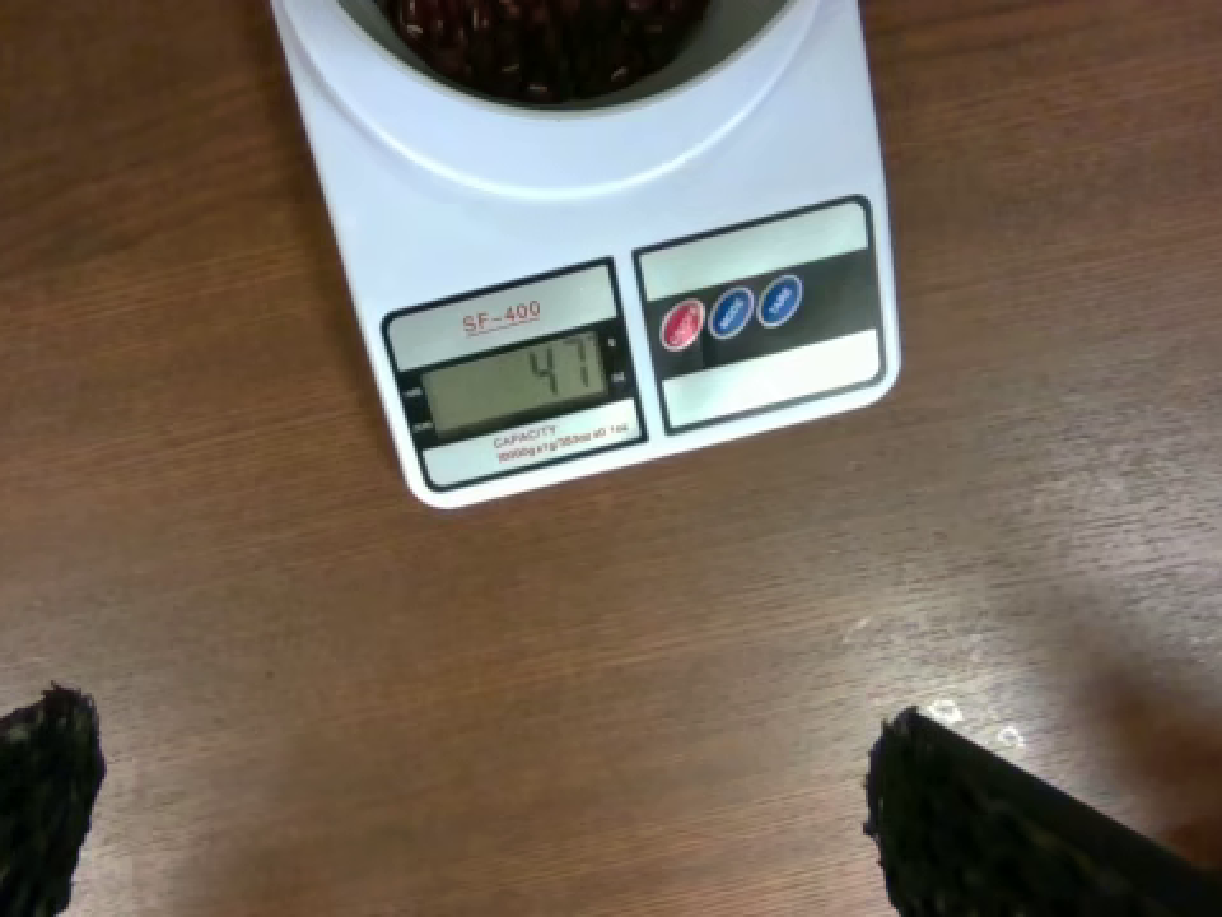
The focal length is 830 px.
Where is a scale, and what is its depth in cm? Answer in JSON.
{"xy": [619, 266], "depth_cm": 23.4}
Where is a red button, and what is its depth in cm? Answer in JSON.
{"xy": [683, 322], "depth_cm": 23.9}
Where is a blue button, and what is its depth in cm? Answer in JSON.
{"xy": [785, 294], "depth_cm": 23.8}
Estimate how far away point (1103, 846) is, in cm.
6.6
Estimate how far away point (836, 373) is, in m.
0.246
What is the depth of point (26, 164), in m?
0.247
